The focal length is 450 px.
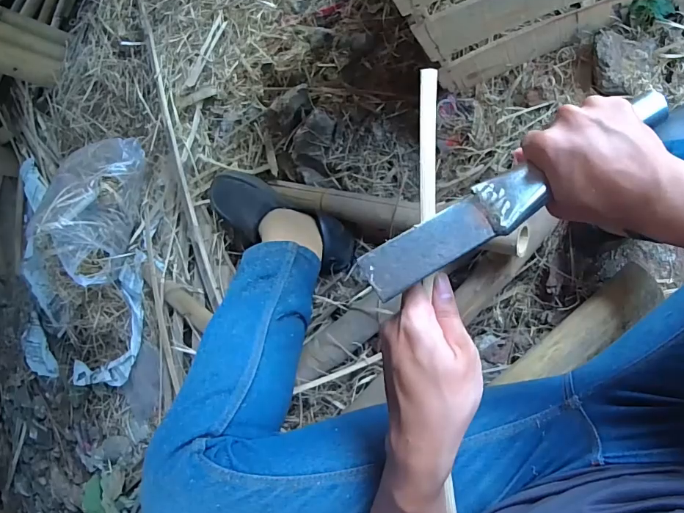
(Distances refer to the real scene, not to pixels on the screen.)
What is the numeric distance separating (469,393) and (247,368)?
0.283 meters

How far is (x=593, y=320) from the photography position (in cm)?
49.1

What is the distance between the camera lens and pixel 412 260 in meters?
0.298

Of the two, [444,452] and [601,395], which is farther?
[601,395]

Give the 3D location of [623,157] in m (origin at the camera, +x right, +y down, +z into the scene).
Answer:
(0.180, -0.066, 0.248)

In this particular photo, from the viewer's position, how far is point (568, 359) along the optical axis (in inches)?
19.63

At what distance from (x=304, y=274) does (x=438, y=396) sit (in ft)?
1.159

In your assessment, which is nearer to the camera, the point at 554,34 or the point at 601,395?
the point at 601,395

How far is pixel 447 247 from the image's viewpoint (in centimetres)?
29.6

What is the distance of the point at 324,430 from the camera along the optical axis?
41.4cm

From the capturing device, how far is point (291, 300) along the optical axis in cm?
58.2

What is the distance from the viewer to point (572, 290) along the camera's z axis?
0.554 meters

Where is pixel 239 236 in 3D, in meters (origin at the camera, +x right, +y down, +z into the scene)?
(-0.190, -0.035, 0.813)

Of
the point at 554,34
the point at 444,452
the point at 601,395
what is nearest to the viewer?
the point at 444,452

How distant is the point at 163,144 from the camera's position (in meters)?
0.886

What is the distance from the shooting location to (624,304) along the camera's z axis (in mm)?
471

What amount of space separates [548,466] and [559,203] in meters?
0.244

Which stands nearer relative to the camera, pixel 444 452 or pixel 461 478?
pixel 444 452

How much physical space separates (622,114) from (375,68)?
1.713 feet

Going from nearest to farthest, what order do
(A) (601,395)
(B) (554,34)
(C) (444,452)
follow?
(C) (444,452) < (A) (601,395) < (B) (554,34)

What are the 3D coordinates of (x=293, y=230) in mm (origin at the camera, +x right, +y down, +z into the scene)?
(-70, -37, 652)

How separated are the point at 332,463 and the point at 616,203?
32.3 cm

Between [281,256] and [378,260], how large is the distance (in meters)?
0.318
